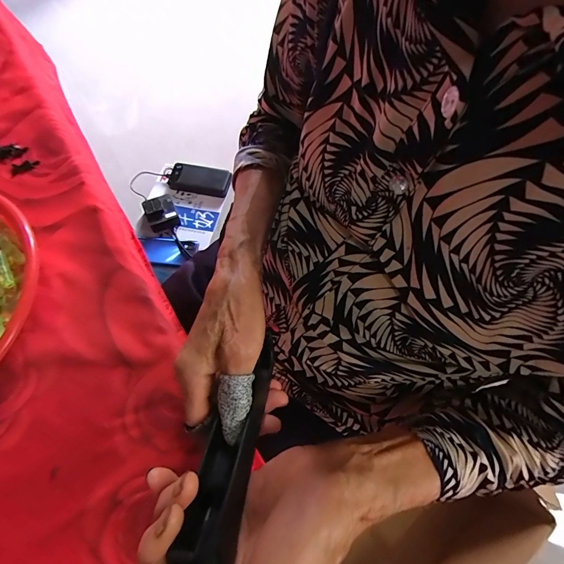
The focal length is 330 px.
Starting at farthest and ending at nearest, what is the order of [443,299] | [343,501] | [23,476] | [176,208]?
[176,208] > [23,476] > [443,299] > [343,501]

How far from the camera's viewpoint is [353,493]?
174mm

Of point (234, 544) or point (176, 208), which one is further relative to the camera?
point (176, 208)

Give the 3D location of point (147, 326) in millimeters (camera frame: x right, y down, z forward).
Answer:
(-125, 41, 310)

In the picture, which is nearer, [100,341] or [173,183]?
[100,341]

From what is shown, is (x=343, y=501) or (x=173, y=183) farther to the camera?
(x=173, y=183)

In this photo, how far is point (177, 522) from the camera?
0.161 m

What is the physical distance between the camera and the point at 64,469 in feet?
0.855

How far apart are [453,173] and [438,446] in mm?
171

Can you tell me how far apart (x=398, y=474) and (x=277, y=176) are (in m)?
0.261

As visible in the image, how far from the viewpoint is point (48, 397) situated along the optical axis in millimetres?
279

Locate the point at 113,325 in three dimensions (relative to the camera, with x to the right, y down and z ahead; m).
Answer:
(-0.157, 0.040, 0.309)

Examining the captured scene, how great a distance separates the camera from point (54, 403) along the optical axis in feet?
0.909

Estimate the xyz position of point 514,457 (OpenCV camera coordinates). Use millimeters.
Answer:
(154, 116, 220)

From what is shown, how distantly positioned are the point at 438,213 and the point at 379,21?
105 millimetres

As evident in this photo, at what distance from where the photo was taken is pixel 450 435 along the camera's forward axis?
228 mm

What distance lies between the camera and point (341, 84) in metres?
0.218

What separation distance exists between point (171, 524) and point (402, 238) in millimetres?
203

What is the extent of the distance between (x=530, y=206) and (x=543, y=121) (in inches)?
1.41

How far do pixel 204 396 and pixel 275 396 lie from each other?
66mm

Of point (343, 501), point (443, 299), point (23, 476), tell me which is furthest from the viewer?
point (23, 476)

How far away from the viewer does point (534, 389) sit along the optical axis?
252mm

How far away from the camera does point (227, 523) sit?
0.191 metres
